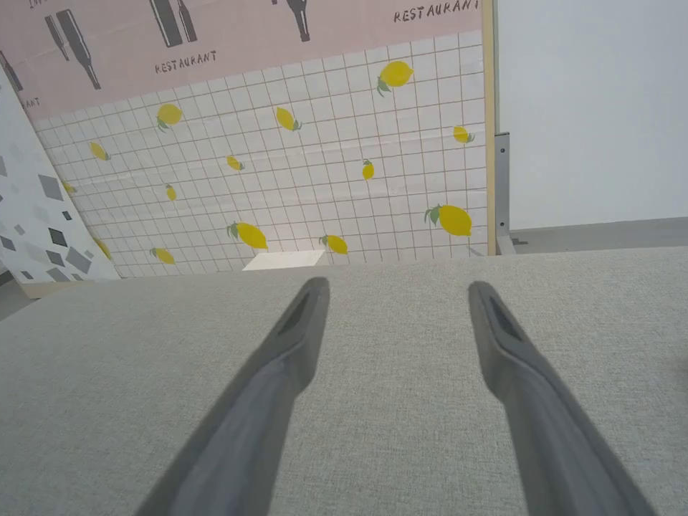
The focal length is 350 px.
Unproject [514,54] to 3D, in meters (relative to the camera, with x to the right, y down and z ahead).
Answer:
(0.419, -0.502, 0.815)

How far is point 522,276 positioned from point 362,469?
246 mm

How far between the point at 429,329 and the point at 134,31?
39.76 inches

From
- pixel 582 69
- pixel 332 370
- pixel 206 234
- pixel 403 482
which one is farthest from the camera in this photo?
pixel 206 234

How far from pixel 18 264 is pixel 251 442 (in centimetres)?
186.2

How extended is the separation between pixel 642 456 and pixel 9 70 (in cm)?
150.8

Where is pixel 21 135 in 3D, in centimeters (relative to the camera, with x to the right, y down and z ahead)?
(-96.0, -36.8, 112.8)

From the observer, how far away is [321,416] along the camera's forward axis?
0.246 metres

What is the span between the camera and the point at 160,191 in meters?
1.100

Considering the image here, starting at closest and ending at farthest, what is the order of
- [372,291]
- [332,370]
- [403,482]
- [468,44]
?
[403,482], [332,370], [372,291], [468,44]

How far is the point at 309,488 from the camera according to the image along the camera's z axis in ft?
0.671

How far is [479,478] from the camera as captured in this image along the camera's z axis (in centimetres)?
18.3

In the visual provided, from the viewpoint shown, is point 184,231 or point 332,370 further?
point 184,231

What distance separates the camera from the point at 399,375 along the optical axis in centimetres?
26.1

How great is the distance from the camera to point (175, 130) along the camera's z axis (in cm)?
98.3

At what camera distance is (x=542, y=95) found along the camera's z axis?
0.837 meters

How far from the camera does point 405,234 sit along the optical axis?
94.4 cm

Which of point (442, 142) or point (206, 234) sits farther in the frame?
point (206, 234)

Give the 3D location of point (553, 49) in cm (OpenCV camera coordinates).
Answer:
(50.4, -50.4, 78.6)

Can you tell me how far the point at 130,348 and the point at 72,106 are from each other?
3.201 ft

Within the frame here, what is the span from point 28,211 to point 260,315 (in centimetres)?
135.8

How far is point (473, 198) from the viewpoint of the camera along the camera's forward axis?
2.765ft

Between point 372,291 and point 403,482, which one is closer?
point 403,482
